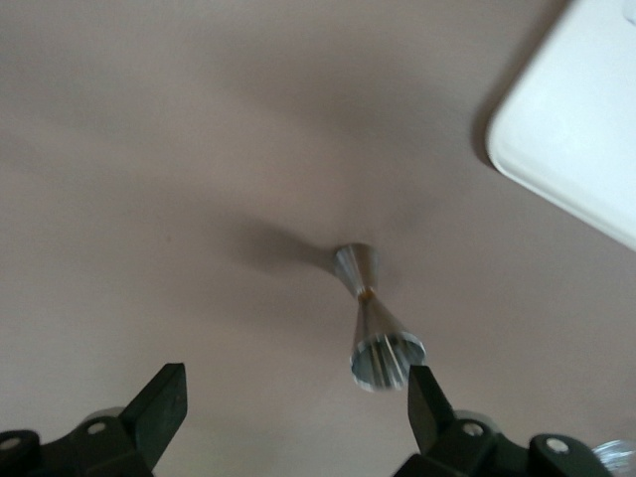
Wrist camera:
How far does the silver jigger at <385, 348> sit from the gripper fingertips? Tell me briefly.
10.0 cm in a straight line.
